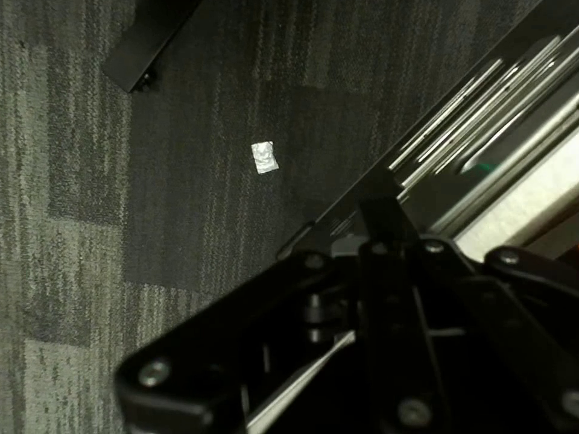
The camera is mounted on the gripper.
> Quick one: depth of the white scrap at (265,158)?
Approximately 39.1 inches
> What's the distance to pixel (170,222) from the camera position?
Approximately 42.0 inches
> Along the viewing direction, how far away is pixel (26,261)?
Approximately 45.4 inches
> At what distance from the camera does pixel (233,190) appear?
Approximately 40.3 inches
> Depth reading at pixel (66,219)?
Approximately 43.5 inches
